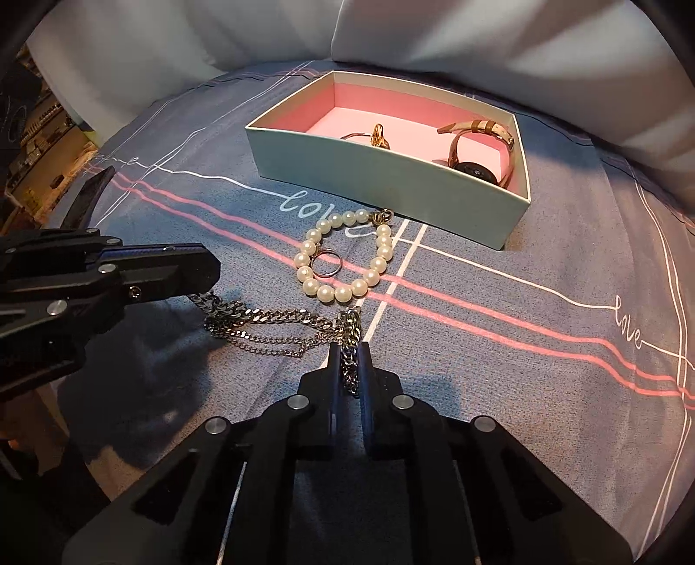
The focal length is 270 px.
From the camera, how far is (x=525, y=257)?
0.516ft

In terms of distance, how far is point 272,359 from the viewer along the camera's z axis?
12.9 cm

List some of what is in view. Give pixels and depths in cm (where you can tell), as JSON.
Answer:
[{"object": "open box", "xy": [378, 183], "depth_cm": 16.5}, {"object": "grey-blue bedspread", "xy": [543, 244], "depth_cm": 16.0}, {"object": "small plain metal ring", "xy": [327, 265]}, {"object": "silver chain necklace", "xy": [272, 316]}]

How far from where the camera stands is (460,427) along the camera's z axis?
69mm

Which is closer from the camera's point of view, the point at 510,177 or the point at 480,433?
the point at 480,433

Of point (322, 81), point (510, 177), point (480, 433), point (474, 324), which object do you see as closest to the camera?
point (480, 433)

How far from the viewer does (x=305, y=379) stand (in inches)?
3.65

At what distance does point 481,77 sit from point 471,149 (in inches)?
6.16

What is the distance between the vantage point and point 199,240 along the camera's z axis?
171 mm

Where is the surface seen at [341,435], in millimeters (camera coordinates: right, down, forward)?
(-2, 71, 107)

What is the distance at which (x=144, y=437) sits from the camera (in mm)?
96

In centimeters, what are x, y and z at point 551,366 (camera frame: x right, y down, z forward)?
(11.4, 4.8, 11.1)

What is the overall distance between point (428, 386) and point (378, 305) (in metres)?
0.052

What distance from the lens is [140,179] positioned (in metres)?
0.240

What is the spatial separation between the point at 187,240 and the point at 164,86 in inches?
24.51

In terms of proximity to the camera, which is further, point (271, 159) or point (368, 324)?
point (271, 159)

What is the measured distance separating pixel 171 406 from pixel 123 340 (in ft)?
0.208

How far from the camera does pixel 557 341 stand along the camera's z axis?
118 mm
